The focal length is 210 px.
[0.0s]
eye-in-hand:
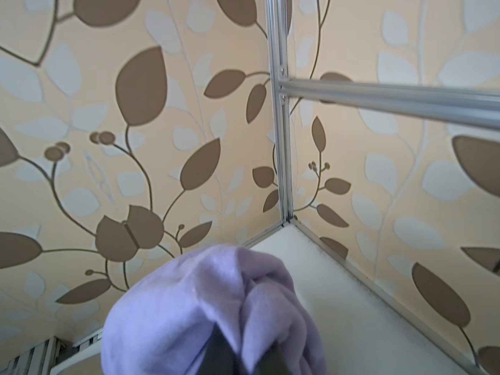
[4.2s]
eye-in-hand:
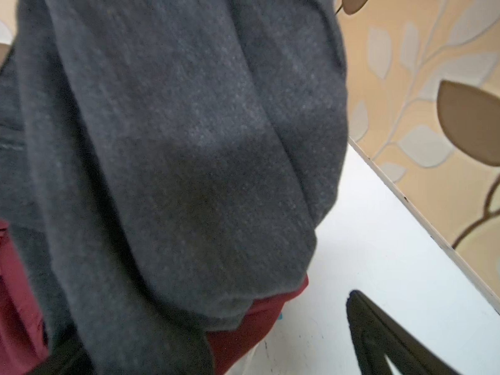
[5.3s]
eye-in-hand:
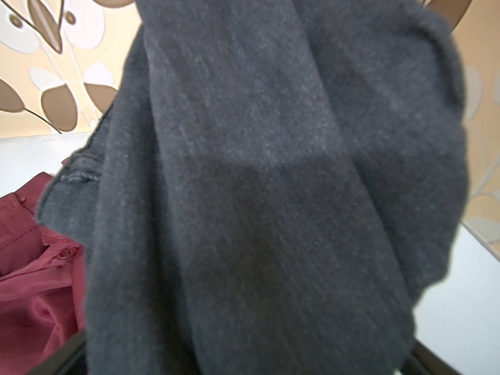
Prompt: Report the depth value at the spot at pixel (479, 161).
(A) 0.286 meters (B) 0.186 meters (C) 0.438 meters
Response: (A)

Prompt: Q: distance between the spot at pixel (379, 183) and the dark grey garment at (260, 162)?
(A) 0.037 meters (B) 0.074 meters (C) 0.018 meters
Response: (A)

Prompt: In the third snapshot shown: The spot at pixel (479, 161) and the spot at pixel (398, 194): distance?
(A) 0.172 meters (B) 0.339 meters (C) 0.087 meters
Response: (B)

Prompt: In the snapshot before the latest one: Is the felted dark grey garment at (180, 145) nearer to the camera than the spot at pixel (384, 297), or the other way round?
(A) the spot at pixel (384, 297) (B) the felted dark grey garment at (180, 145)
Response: (B)

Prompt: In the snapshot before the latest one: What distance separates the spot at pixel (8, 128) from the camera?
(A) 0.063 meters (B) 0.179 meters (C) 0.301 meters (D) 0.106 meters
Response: (A)

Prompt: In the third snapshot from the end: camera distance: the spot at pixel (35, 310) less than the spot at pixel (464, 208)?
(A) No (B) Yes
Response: (A)

